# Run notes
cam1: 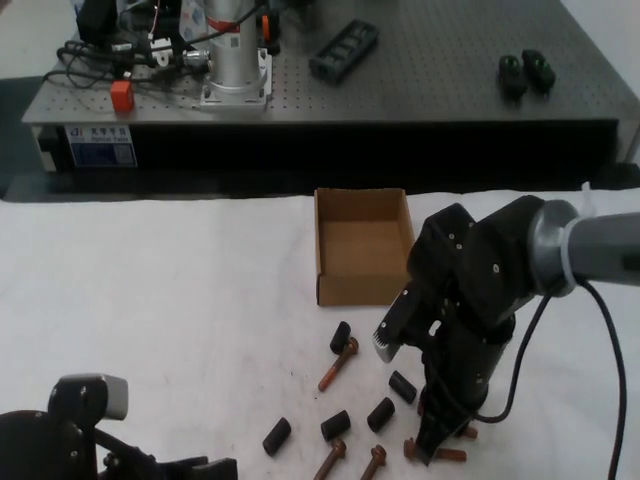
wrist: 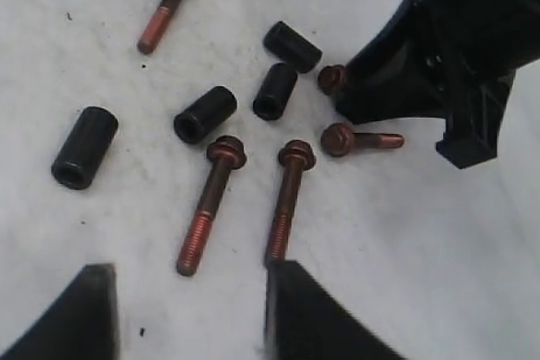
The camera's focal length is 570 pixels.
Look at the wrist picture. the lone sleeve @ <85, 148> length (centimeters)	4
